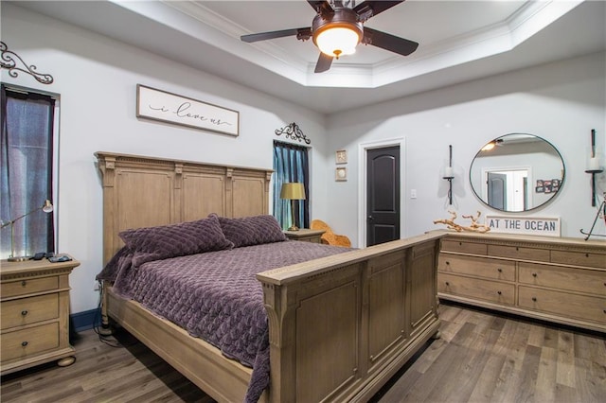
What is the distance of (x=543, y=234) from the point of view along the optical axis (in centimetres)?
325

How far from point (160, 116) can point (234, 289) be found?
2322mm

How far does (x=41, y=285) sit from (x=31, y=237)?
60 cm

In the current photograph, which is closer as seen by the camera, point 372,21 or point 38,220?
point 38,220

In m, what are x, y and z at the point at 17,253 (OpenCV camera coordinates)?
(-2.23, 0.40, 2.37)

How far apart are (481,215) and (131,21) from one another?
415 centimetres

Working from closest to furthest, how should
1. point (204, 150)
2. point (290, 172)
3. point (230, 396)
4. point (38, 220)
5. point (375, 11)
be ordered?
1. point (230, 396)
2. point (375, 11)
3. point (38, 220)
4. point (204, 150)
5. point (290, 172)

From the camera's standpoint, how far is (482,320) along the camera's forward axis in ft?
9.87

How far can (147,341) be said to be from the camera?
209 cm

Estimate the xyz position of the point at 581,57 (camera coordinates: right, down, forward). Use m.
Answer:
(2.82, -1.46, 3.06)

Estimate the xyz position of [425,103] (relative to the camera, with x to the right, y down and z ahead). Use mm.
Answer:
(1668, -1333, 4125)

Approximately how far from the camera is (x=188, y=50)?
3.04m

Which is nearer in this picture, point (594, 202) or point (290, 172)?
point (594, 202)

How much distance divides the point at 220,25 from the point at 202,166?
1430 mm

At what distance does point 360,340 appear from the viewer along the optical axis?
65.8 inches

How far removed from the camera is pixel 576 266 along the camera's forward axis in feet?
8.97

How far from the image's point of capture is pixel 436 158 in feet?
13.2

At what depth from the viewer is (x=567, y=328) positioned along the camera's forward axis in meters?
2.81

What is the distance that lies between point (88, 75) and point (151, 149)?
0.80 m

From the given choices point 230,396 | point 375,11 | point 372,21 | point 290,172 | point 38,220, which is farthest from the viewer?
point 290,172

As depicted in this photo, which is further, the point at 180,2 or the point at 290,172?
the point at 290,172

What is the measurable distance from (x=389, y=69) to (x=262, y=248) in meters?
2.73

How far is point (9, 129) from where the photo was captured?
236cm
